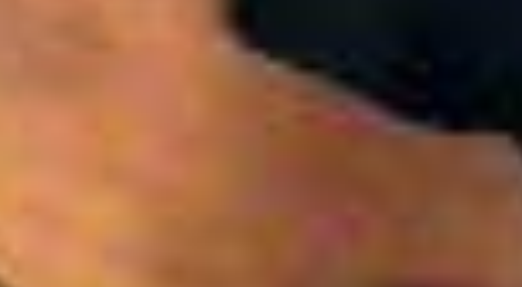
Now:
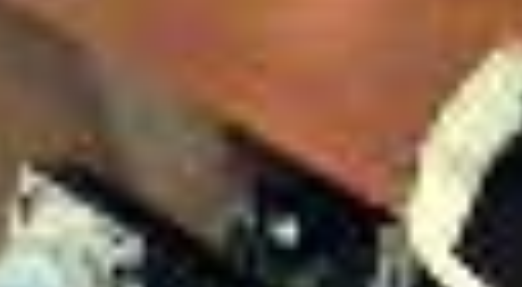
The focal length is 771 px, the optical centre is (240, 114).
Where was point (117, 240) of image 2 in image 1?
out of view
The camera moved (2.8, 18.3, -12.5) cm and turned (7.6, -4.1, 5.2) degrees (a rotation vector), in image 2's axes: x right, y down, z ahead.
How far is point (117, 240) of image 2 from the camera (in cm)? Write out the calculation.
In image 1: out of view, so can't triangulate
Depth by eye ≈ 51.8 cm
